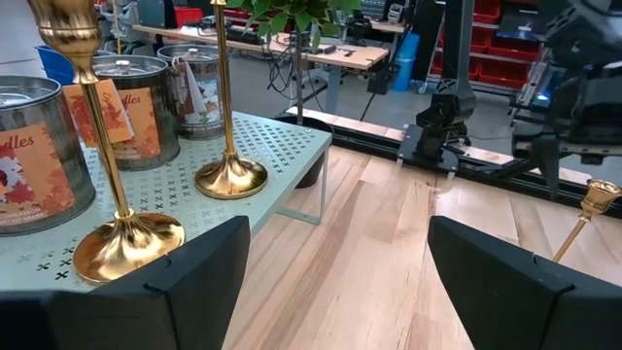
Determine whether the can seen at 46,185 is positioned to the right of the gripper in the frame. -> no
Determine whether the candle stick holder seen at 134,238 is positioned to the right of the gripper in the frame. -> no
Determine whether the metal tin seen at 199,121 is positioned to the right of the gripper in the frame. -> no
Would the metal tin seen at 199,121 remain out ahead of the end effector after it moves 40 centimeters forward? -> no
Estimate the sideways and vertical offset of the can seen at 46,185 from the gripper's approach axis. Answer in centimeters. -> It's 19.4 centimeters to the left and 2.2 centimeters down.
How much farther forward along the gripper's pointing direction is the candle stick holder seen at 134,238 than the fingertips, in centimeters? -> Approx. 7.9 centimeters.
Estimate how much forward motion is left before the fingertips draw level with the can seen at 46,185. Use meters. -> 0.102 meters more.
